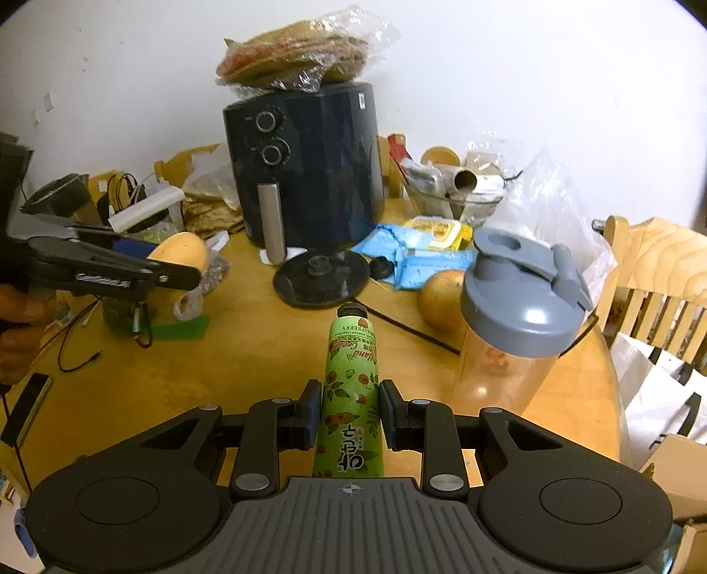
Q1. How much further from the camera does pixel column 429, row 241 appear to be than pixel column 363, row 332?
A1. about 35.3 centimetres

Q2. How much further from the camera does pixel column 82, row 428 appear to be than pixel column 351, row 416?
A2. about 20.6 centimetres

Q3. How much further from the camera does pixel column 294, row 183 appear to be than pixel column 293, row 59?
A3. about 13.8 centimetres

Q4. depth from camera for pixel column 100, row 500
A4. about 3.9 centimetres

